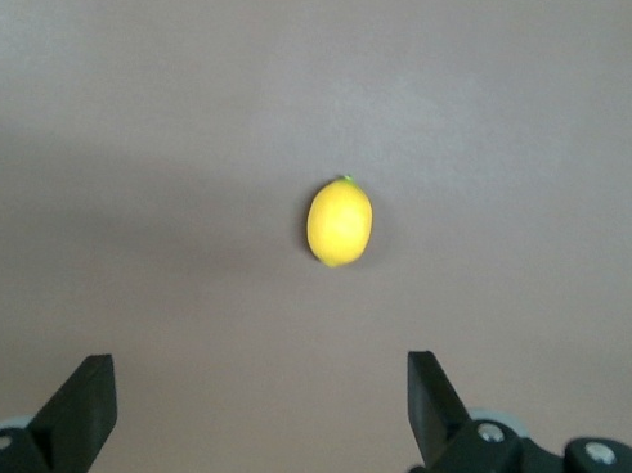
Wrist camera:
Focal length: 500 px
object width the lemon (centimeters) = 6.0
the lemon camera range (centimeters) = 46.3
